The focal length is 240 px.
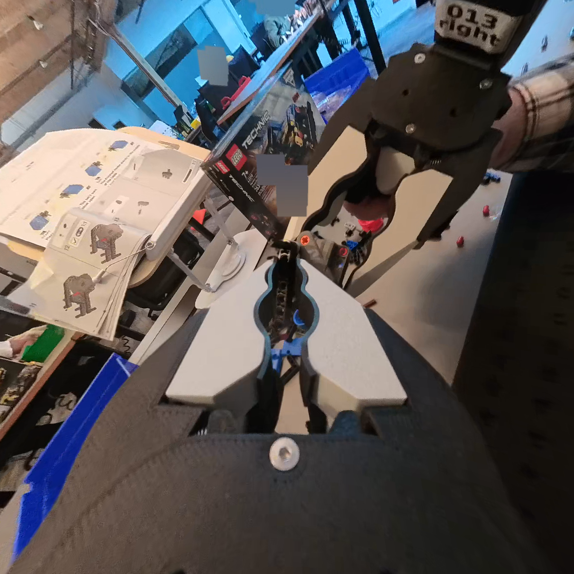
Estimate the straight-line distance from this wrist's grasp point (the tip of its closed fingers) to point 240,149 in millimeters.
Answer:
320

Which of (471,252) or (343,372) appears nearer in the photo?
(343,372)

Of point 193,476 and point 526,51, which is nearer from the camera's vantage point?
point 193,476

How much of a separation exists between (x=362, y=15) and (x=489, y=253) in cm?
160.9

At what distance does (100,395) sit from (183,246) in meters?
1.19

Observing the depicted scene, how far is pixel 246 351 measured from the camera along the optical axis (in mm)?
77

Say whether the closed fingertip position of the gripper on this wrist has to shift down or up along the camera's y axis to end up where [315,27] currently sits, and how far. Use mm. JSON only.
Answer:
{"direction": "up", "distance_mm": 2538}

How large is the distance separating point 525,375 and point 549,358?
0.02 metres

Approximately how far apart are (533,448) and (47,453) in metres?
0.60

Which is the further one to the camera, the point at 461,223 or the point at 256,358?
the point at 461,223

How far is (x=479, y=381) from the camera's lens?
0.18 metres

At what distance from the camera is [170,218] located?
40.0 cm

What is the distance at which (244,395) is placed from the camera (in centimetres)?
6.8

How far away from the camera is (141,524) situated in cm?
4.1

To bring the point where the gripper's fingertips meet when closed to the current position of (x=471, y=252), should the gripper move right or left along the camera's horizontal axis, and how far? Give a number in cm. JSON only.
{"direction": "right", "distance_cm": 19.6}

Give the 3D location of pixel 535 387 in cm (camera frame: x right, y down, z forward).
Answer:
(16.7, 6.7, 16.2)

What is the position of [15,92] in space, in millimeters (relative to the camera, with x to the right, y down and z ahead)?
(-5324, -3802, 4716)

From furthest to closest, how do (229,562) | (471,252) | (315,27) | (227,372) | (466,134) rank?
(315,27) > (471,252) > (466,134) > (227,372) > (229,562)

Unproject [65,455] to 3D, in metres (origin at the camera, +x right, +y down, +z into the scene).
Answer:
(-0.361, 0.275, 0.392)

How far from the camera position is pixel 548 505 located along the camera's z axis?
0.443 feet

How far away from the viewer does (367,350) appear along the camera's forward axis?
0.253 ft

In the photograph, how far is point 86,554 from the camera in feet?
0.12

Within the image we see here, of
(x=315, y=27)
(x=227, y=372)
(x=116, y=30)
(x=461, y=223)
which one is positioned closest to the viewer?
(x=227, y=372)

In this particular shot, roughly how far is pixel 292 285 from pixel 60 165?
57.1 cm

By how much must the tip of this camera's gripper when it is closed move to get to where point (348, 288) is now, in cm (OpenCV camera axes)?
(4.0, 1.6, 0.6)

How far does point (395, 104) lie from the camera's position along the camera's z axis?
0.15 m

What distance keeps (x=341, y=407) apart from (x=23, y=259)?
6.40 m
